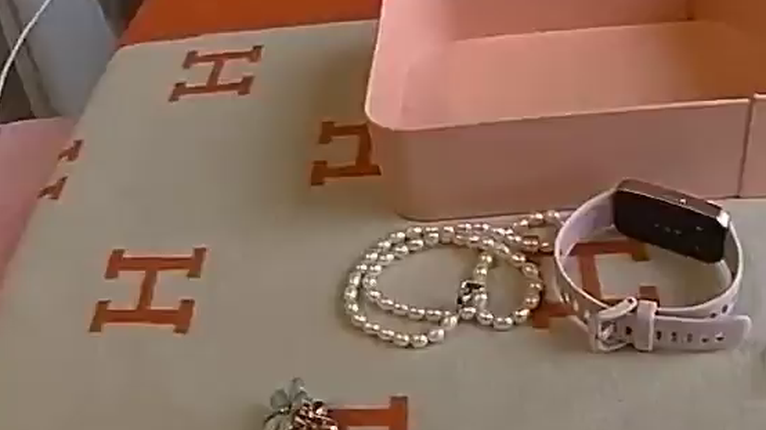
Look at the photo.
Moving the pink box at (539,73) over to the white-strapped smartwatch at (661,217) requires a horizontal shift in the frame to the right.
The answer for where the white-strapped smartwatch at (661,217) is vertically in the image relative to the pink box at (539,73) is down.
